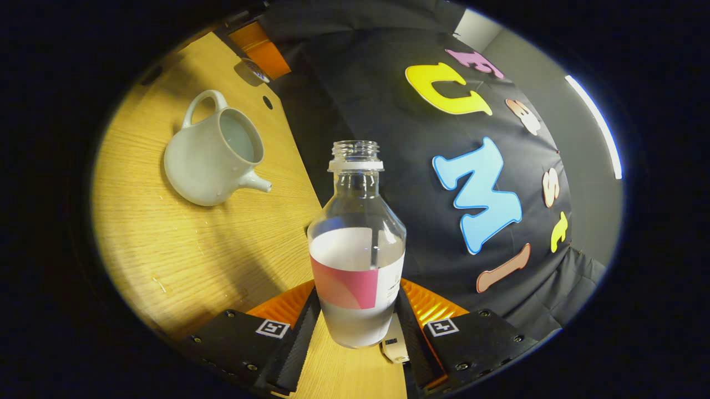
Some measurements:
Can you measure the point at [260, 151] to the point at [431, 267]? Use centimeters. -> 56.0 centimeters
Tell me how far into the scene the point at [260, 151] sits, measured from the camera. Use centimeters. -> 12.9 centimeters
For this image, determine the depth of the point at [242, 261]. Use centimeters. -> 14.2 centimeters
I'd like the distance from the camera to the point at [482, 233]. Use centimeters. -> 47.6 centimeters
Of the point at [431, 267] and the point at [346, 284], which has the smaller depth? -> the point at [346, 284]
